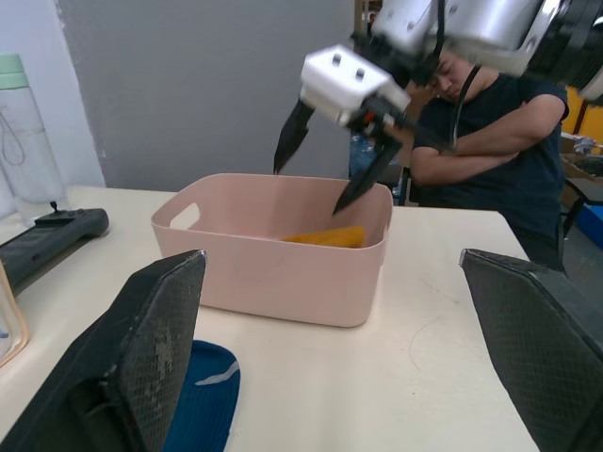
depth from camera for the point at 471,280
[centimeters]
Roughly 9.5 centimeters.
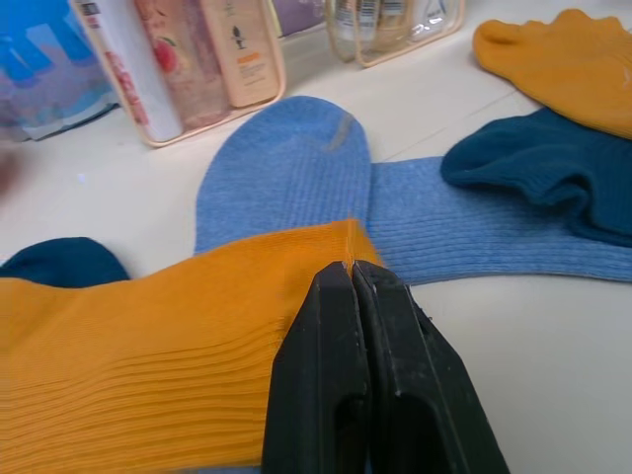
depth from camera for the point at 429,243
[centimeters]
Roughly 14.6 centimeters.
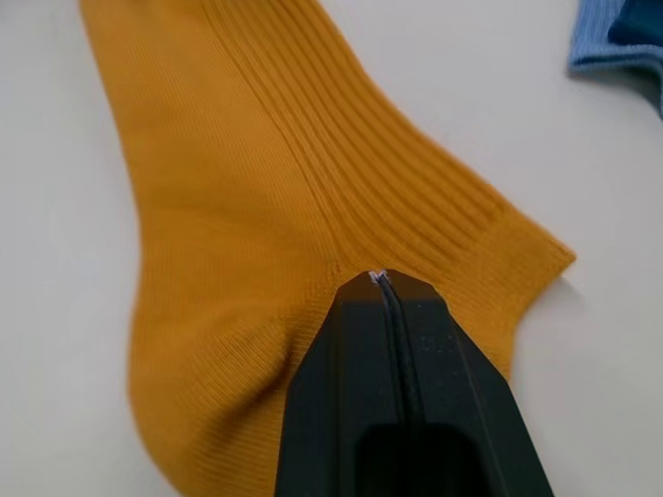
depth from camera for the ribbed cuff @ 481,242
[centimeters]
Roughly 10.7 centimeters.
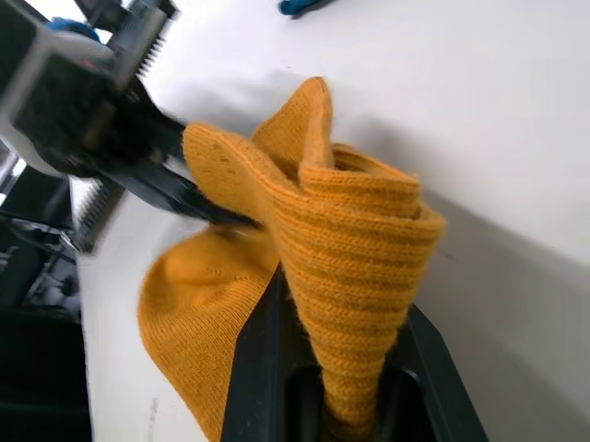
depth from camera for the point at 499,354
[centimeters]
Roughly 8.1 centimeters.
